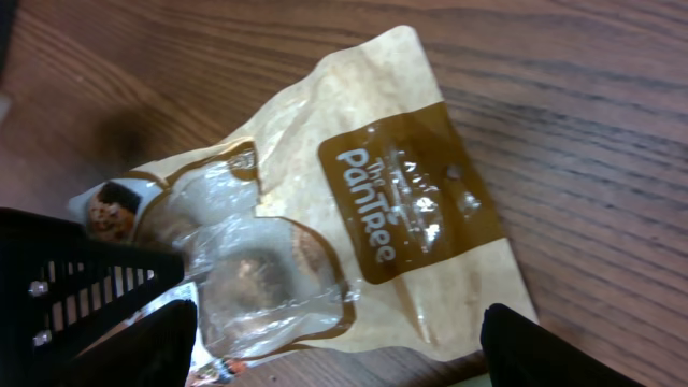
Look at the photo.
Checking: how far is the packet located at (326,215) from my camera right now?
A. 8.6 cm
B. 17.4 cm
B
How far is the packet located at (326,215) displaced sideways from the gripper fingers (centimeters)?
0.8 cm left.
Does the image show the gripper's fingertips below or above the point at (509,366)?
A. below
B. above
B
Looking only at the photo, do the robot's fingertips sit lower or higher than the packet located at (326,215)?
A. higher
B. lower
B
